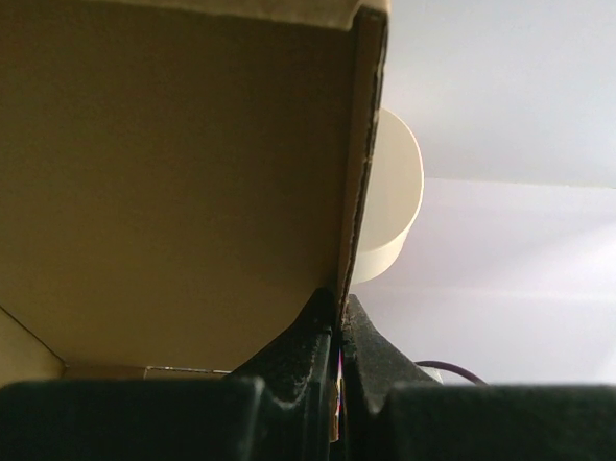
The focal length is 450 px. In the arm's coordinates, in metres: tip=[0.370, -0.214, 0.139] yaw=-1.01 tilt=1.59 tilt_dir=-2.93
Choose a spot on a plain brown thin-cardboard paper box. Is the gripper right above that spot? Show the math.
Plain brown thin-cardboard paper box: pixel (142, 123)
Where the gripper would land: (276, 295)
Gap right in the picture: about 0.062 m, ignoring height (the point only appears left of the landing spot because of the viewpoint)
Gap up in the picture: about -0.023 m, ignoring height (the point only appears above the landing spot because of the viewpoint)
Picture right, in the arm's axes = (cos(yaw), sin(yaw)) = (cos(-1.01), sin(-1.01)) = (0.532, -0.847)
Picture up, in the arm's axes = (-sin(yaw), cos(yaw)) = (0.847, 0.532)
Move = gap right * picture right + gap up * picture up = 0.062 * (0.532, -0.847) + (-0.023) * (0.847, 0.532) = (0.014, -0.065) m
Goal = tip + move = (0.370, -0.214) + (0.014, -0.065) = (0.384, -0.279) m
Length of the move = sqrt(0.014^2 + (-0.065)^2) = 0.066 m
Lined up (within 0.02 m)? 0.066 >= 0.02, so no
